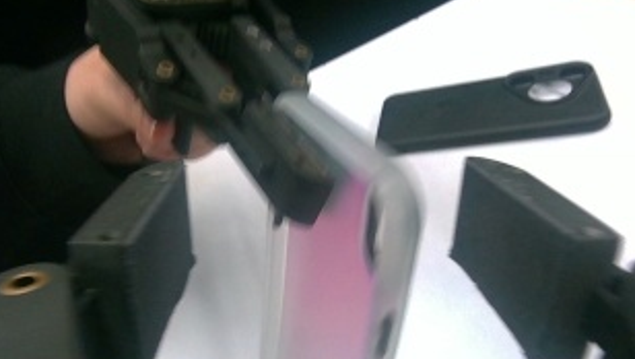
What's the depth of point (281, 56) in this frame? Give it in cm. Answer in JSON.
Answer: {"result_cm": 18.0}
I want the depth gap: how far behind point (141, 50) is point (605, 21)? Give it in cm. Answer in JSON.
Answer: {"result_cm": 25.6}
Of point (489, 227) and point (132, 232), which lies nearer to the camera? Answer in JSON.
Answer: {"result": "point (132, 232)"}
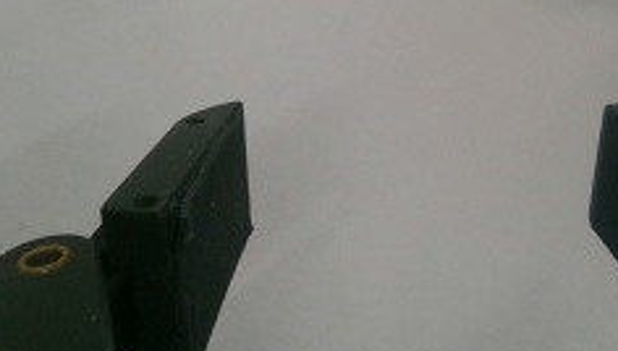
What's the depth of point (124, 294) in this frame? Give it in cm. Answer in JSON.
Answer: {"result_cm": 7.5}
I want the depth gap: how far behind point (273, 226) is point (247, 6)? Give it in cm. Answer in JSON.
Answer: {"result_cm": 3.4}
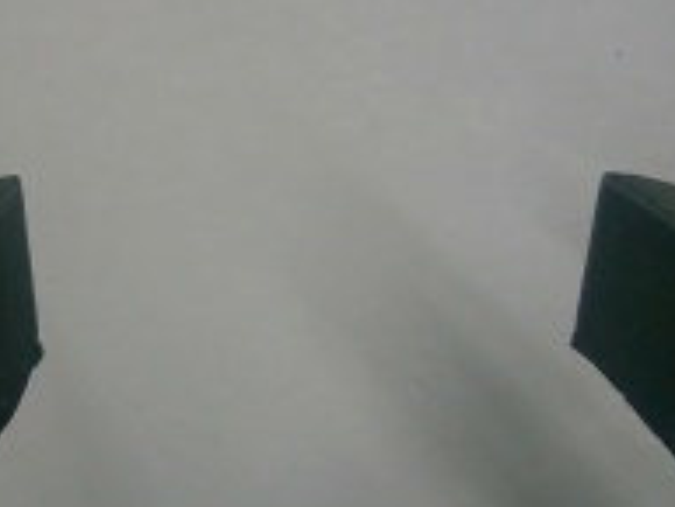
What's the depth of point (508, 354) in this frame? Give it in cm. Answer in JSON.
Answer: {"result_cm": 15.0}
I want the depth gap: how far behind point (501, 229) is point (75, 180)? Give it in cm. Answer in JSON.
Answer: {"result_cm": 3.5}
